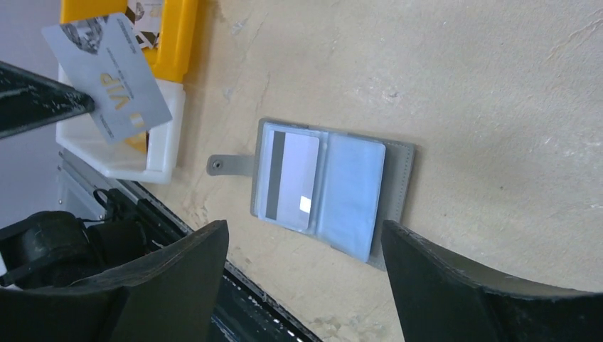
On a centred gripper, which side is a bumper pad against the card at pixel [94, 48] least needed, left or right?
Right

Should the operator aim the camera further left or right to push the yellow bin at pixel [168, 57] out of the frame sooner?
Right

Should a person facing the camera turn right to look at the card at pixel [94, 48]?
Yes

If a crop mistakenly cut the part of the yellow bin at pixel [168, 57] out of the photo, which half was kept, right or left?
Right

